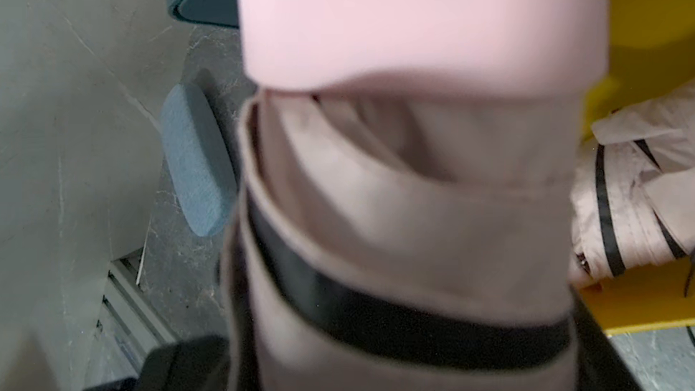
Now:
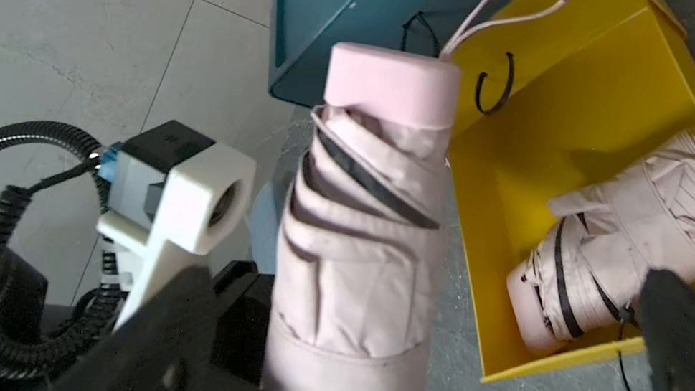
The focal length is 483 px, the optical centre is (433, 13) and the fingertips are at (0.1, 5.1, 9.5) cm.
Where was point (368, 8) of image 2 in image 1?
out of view
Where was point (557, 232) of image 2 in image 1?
[597, 158]
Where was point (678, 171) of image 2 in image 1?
out of view
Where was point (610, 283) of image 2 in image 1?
[680, 224]
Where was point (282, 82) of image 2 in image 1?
out of view
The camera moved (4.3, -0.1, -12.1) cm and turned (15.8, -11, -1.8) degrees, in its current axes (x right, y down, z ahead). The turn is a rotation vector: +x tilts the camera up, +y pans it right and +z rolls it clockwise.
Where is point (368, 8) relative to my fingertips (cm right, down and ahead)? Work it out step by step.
In image 1: out of view, so can't triangulate
Estimated depth ≈ 25.5 cm
Right of the camera = (x - centre x) * depth / focal length = (368 - 433) * 25.5 / 483 = -3.4 cm
Down from the camera = (y - centre y) * depth / focal length = (8 - 13) * 25.5 / 483 = -0.3 cm
Offset = (right, down, depth) - fingertips = (-3.4, -0.3, 25.5) - (0.1, 5.1, 9.5) = (-3.5, -5.4, 16.0) cm
Would the fingertips close on that exact spot? no
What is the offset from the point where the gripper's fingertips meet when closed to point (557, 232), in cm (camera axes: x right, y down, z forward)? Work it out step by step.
In image 1: (597, 158)
Lens distortion: small
Without the rotation = (597, 158) rotated by (-15.8, 11, 1.8) degrees = (736, 354)
Parallax in x = 736 - 557 = 179 px
Pixels from centre = 736 - 433 = 303 px
Depth = (focal length * move right - pixels from centre * move ahead) / parallax = (483 * 4.3 - 303 * (-12.1)) / 179 = (2076.9 - (-3666.3)) / 179 = 5743.2 / 179 = 32.1 cm
Right of the camera ≈ 8.3 cm
Down from the camera ≈ 13.6 cm
Offset = (right, down, depth) - fingertips = (8.3, 13.6, 32.1) - (0.1, 5.1, 9.5) = (8.2, 8.5, 22.6) cm
Would the fingertips close on that exact spot? no
